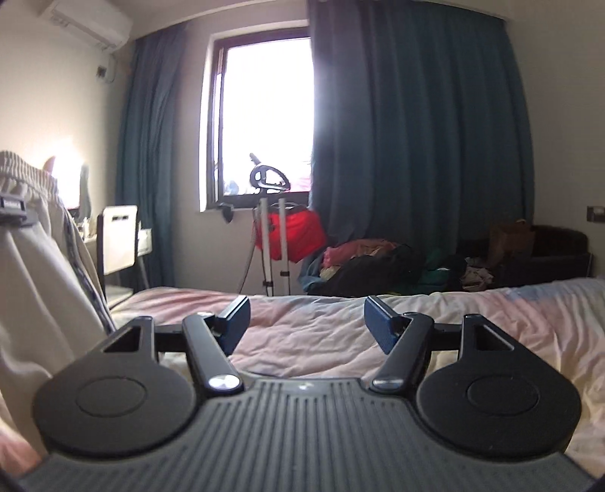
Question: Who's farther from the camera here, the chair at (117, 238) or the surface at (379, 72)?
Answer: Out of the chair at (117, 238) and the surface at (379, 72), the one further from the camera is the surface at (379, 72).

Question: Of the stand at (283, 243) and the surface at (122, 154), which lies nearer to the camera?
Answer: In the depth comparison of the stand at (283, 243) and the surface at (122, 154), the closer one is the stand at (283, 243).

Question: The surface at (374, 161) is less than 2 metres from camera, true?
Answer: yep

Question: I'd like the distance from the camera to the surface at (102, 271). Report lengths in m.
Answer: The camera sees the surface at (102, 271) at a depth of 1.20 metres.

Question: Give me the depth of the surface at (114, 45). Report lengths in m.
Answer: The surface at (114, 45) is at a depth of 1.43 metres.

